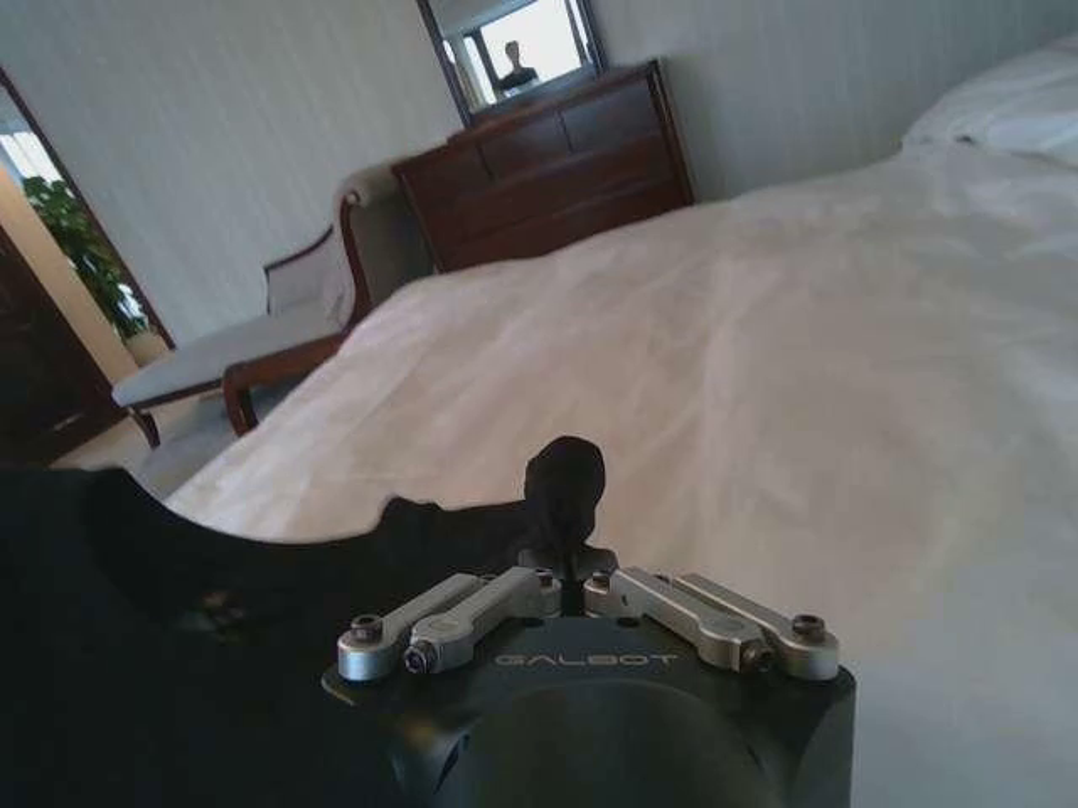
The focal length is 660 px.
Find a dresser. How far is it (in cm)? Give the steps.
Position in the image: (581, 164)
Endpoints: (416, 216), (675, 129)
Span in the image = √((675 − 416)² + (216 − 129)²) = 273 px
Real span ≈ 111.8 cm
Depth = focal length × real span / span in the image = 660 × 111.8 / 273 = 270.3 cm
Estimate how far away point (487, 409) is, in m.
0.67
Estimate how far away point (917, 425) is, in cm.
39.5
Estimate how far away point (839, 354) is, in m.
0.49
